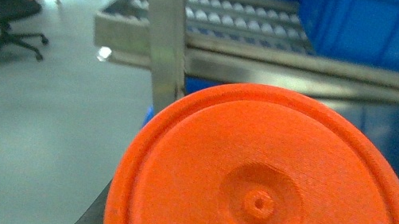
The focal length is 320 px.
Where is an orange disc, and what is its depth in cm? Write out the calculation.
Position in the image: (263, 185)
Edges: (115, 174), (395, 174)
Apparent size = 395 - 115 = 280 px
Actual size ≈ 6.0 cm
Depth = focal length × actual size / apparent size = 320 × 6.0 / 280 = 6.9 cm
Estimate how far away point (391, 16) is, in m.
0.638
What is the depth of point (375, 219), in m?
0.063
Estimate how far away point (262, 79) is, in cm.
62.9
